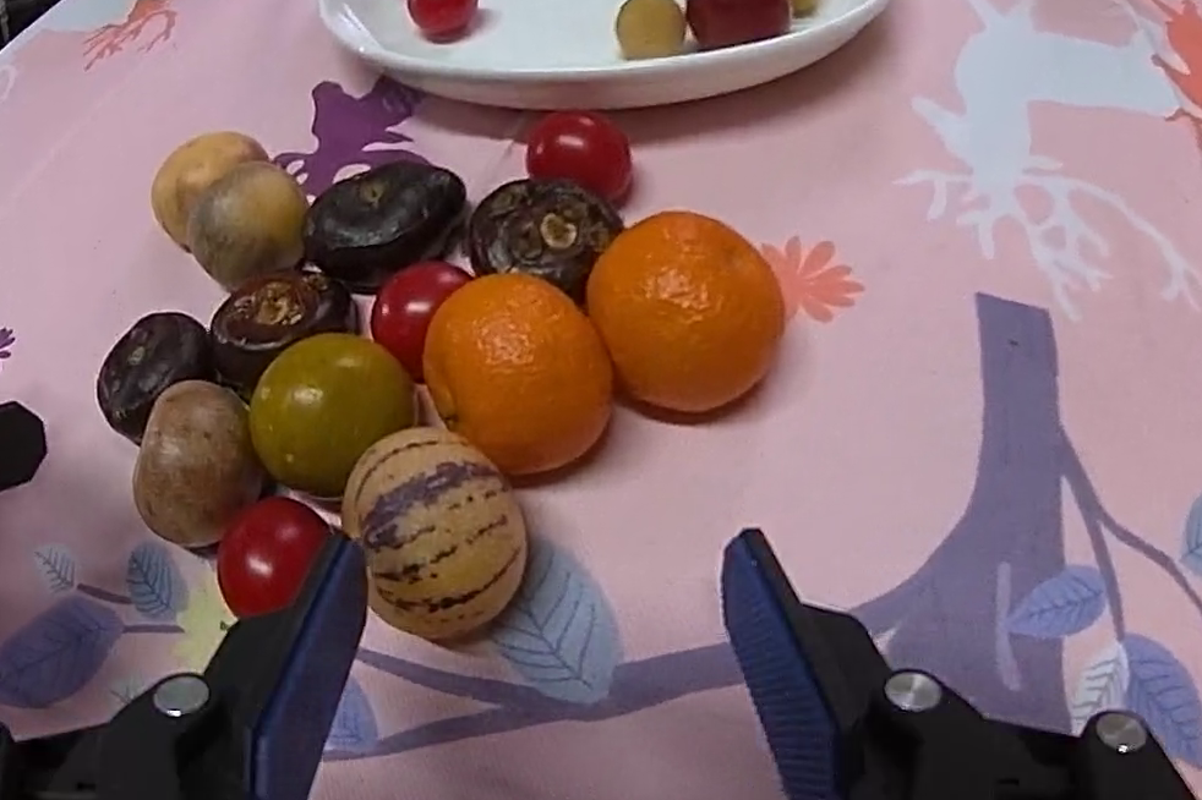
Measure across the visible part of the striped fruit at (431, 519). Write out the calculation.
Actual size ≈ 4.3 cm
Edges: (398, 431), (476, 634)
Size in the image = √((476 − 398)² + (634 − 431)²) = 217 px
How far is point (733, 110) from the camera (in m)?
0.250
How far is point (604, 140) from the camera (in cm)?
21.6
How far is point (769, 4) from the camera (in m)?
0.238
